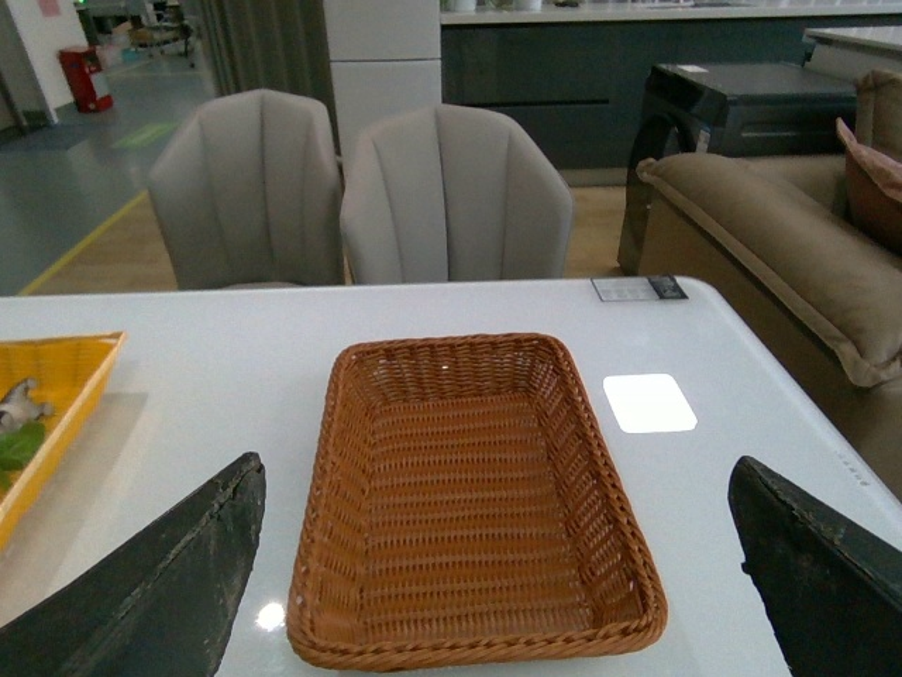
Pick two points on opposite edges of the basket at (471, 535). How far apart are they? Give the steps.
Actual size: about 24.5 cm
Edge pixels: (306, 511), (622, 489)
Size in the image = sqrt((622 - 306)^2 + (511 - 489)^2) = 317 px
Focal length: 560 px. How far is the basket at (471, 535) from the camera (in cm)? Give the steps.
Depth = focal length * actual size / size in the image = 560 * 24.5 / 317 = 43.3 cm
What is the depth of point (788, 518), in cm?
8.3
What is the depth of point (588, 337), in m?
0.751
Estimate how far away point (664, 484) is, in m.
0.529
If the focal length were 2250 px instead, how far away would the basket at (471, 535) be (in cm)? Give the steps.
Depth = focal length * actual size / size in the image = 2250 * 24.5 / 317 = 173.9 cm
